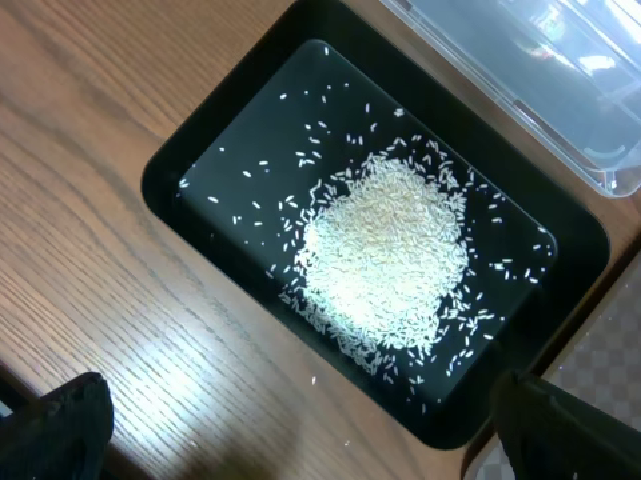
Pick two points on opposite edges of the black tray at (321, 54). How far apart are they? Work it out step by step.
Real size ≈ 28.0 cm
Opposite edges: (221, 84), (536, 354)
Size in the image = √((536 - 221)² + (354 - 84)²) = 415 px
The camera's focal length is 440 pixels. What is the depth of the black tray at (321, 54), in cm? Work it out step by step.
Depth = focal length · real size / size in the image = 440 · 28.0 / 415 = 29.7 cm
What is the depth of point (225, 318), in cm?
30.8
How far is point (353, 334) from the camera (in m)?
0.308
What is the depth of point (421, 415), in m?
0.303
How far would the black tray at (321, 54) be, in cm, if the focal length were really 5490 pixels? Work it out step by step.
Depth = focal length · real size / size in the image = 5490 · 28.0 / 415 = 370.4 cm
